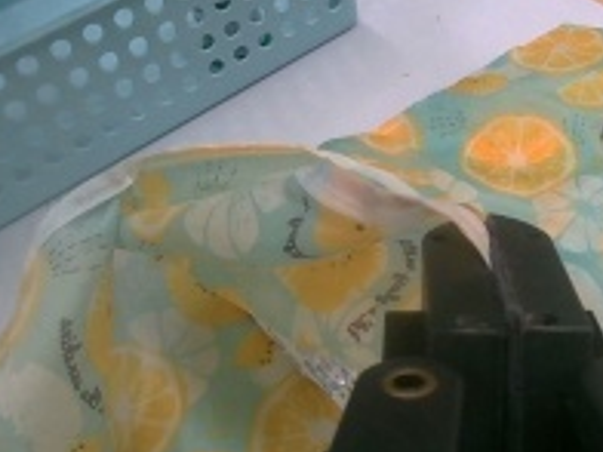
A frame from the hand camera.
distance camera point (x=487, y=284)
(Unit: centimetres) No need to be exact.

9

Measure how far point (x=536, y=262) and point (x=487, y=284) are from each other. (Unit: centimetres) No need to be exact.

1

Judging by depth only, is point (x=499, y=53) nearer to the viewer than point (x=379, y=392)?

no

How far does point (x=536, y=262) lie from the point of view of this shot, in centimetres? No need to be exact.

10

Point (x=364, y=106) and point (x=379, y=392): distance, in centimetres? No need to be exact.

29

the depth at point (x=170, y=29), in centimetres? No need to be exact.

33

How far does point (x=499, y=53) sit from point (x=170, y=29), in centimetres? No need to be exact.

17

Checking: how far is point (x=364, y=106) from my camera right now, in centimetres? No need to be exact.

35

